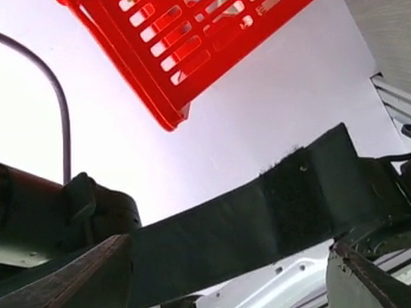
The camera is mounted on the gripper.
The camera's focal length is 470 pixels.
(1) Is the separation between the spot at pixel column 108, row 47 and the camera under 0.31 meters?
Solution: No
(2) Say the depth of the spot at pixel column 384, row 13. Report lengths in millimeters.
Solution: The depth is 475 millimeters.
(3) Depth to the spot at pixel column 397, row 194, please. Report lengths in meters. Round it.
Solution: 0.40 meters, roughly.
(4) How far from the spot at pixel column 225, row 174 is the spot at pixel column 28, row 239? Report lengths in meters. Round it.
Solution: approx 0.52 meters
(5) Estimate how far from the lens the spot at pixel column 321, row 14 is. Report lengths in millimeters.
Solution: 698 millimeters from the camera.
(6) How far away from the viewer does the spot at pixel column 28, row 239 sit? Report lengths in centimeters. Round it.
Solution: Depth: 27 centimeters.
